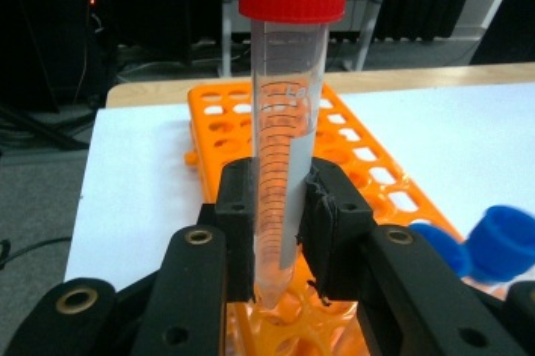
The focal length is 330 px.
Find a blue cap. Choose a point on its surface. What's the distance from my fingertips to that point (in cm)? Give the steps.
Where the fingertips would meet: pixel (275, 197), depth: about 11.4 cm
Blue cap: pixel (508, 242), depth: about 8.2 cm
Ahead = object depth - fingertip depth = 8.2 - 11.4 = -3.2 cm
Right of the fingertips: about 5.6 cm
Down from the fingertips: about 0.9 cm
Distance = sqrt(ahead^2 + right^2 + down^2) = sqrt((-3.2)^2 + 5.6^2 + 0.9^2) = 6.5 cm
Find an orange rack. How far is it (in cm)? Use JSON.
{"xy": [298, 329], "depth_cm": 13.0}
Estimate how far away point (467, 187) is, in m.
0.27
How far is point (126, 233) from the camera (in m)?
0.22
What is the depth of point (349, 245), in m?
0.08
